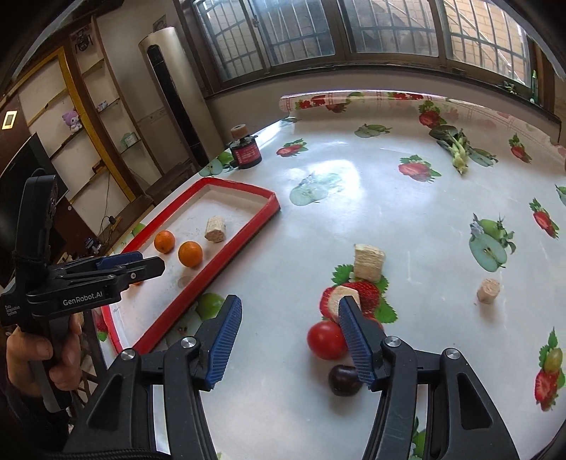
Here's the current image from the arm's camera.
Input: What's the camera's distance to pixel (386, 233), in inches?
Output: I'd estimate 9.4 inches.
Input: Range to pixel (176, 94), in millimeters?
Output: That's 1352 millimeters.
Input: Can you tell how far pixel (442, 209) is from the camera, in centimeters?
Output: I'd estimate 23.7 centimeters.
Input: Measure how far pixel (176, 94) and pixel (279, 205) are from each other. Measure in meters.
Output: Around 1.851 meters.
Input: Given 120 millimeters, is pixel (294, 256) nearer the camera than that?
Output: no
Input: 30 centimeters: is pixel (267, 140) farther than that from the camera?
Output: yes
